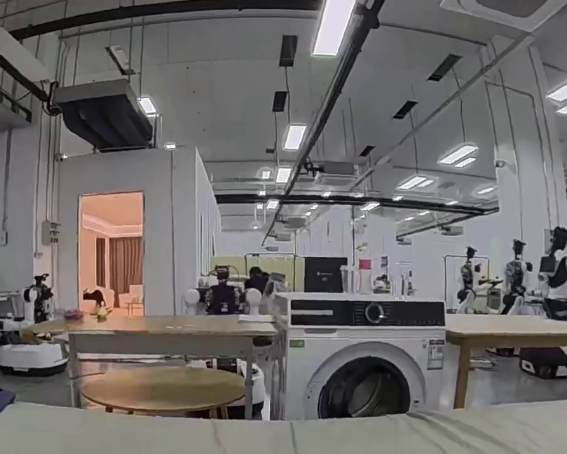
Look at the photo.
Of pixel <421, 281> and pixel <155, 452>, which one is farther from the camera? pixel <421, 281>
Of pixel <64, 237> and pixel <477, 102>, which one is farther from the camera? pixel <477, 102>
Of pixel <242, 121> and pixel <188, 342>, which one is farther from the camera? pixel <242, 121>
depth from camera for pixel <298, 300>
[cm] 132
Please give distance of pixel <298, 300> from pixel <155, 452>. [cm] 77
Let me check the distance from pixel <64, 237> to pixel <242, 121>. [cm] 459
